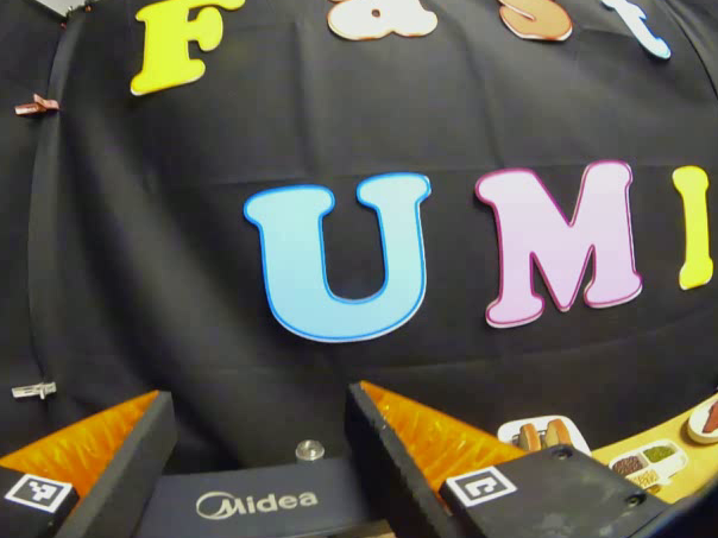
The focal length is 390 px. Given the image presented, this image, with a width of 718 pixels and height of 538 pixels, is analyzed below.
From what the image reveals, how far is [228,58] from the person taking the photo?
0.669 meters

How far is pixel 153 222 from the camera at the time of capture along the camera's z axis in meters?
0.652

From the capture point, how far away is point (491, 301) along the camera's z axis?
65.0 centimetres

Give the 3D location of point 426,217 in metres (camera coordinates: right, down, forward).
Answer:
(0.120, -0.098, 0.656)

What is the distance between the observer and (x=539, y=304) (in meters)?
0.648

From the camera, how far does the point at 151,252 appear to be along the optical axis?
0.643 m

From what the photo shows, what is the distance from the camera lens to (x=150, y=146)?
0.666 meters

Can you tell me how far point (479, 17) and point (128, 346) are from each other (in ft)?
3.630

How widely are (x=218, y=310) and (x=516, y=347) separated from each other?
553 millimetres

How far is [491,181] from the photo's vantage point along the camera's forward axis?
25.63 inches

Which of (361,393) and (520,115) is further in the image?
(520,115)

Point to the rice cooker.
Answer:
[257,519]

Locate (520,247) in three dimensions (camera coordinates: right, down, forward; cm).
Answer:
(29.7, -3.5, 64.9)

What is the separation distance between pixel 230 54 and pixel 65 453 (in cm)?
86.2

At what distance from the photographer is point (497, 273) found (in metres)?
0.651

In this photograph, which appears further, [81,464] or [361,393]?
[361,393]

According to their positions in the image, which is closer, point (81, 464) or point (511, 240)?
point (81, 464)

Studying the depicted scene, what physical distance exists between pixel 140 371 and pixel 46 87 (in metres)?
0.852
